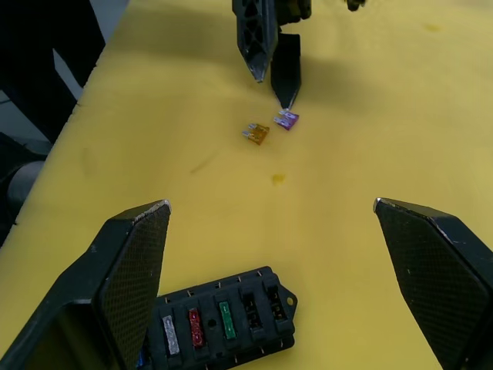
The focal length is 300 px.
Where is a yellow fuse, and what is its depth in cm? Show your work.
Position in the image: (256, 132)
Opposite edges: (249, 127), (264, 137)
Apparent size = √((264 - 249)² + (137 - 127)²) = 18 px
True size ≈ 1.6 cm
Distance from the camera = focal length · true size / apparent size = 300 · 1.6 / 18 = 26.7 cm
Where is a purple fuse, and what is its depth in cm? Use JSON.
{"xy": [286, 119], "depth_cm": 26.3}
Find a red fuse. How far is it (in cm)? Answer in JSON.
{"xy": [197, 335], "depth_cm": 15.9}
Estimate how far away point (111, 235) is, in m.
0.070
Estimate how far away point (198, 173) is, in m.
0.234
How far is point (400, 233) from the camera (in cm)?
8.7
